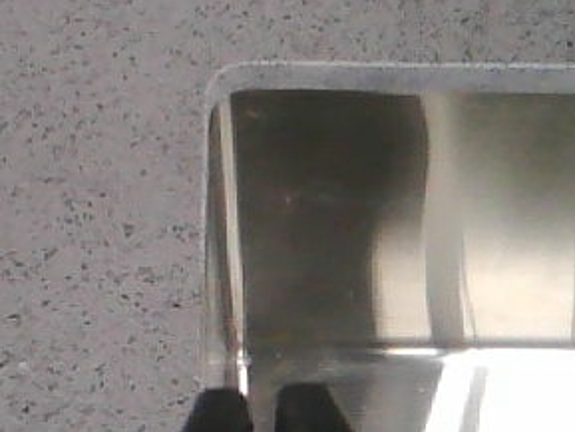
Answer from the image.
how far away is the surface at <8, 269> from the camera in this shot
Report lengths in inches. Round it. 13 inches from the camera.
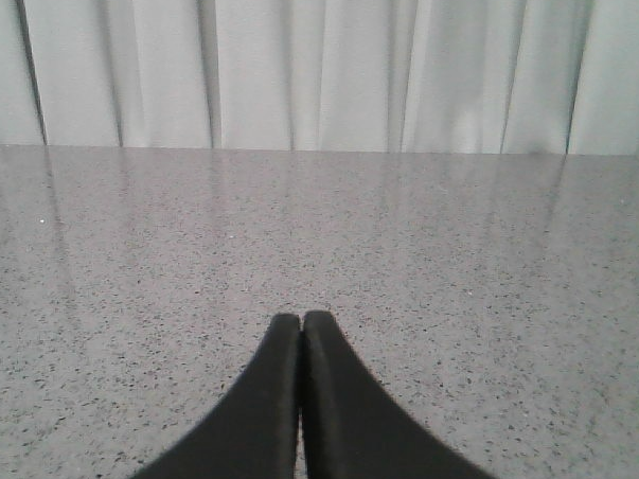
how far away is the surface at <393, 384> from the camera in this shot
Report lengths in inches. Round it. 12 inches from the camera.
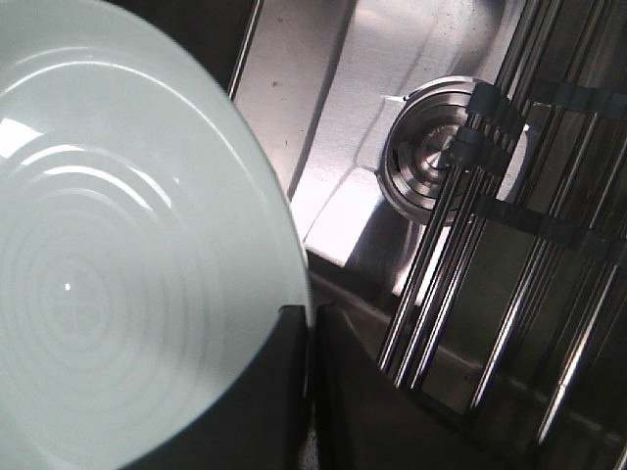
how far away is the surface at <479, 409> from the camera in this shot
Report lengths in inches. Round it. 12 inches from the camera.
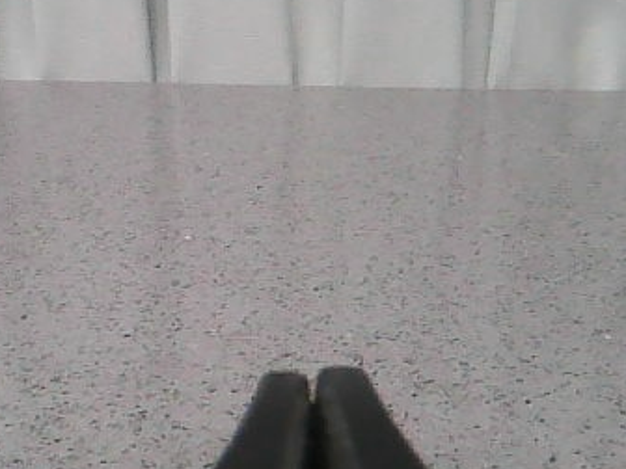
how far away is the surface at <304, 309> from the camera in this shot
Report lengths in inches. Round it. 16 inches from the camera.
